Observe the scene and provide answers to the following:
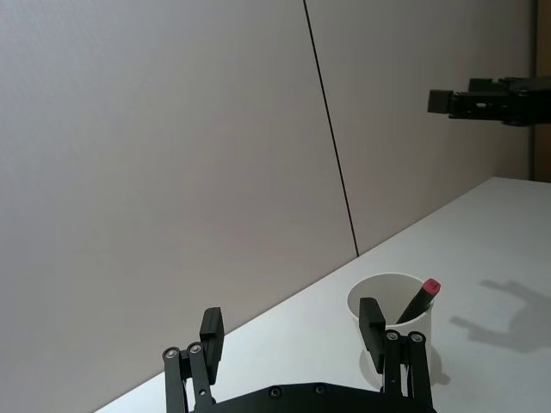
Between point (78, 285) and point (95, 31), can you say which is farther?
point (78, 285)

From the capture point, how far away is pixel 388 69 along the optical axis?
1.888ft

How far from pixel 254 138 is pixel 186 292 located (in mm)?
239

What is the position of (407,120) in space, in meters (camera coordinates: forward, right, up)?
(0.620, 0.240, 0.149)

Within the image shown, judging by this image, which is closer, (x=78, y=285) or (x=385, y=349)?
(x=385, y=349)

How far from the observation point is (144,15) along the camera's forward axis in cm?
38.7

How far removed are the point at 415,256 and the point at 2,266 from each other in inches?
22.79

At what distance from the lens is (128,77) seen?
0.392 meters

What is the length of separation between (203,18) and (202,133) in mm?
142

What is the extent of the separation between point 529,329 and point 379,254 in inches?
9.90

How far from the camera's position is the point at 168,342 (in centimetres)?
47.6

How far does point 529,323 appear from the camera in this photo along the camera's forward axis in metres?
0.402

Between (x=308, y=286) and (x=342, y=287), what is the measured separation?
6.0 cm

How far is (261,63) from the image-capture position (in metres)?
0.467

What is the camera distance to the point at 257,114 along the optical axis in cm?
48.0

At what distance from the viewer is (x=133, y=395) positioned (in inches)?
17.73

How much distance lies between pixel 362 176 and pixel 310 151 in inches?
4.80

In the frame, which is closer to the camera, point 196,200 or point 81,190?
point 81,190

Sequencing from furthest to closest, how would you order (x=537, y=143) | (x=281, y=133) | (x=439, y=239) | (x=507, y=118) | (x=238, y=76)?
(x=537, y=143) → (x=439, y=239) → (x=281, y=133) → (x=238, y=76) → (x=507, y=118)

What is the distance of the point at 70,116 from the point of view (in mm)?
371

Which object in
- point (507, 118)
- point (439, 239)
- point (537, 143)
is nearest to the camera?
point (507, 118)

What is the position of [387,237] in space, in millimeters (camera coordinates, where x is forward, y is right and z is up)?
(656, 215, -71)

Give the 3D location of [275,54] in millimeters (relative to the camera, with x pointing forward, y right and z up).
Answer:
(475, -2, 206)
